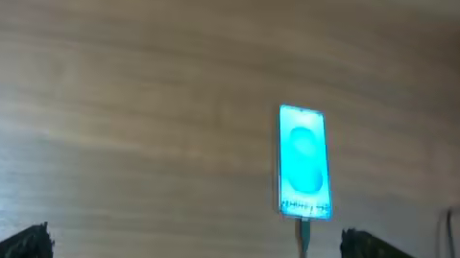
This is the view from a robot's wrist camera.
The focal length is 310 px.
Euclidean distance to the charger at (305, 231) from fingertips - 0.319 meters
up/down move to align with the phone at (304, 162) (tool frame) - down: 0.141 meters
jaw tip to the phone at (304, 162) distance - 0.341 meters
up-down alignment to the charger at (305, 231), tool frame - down: 0.200 meters
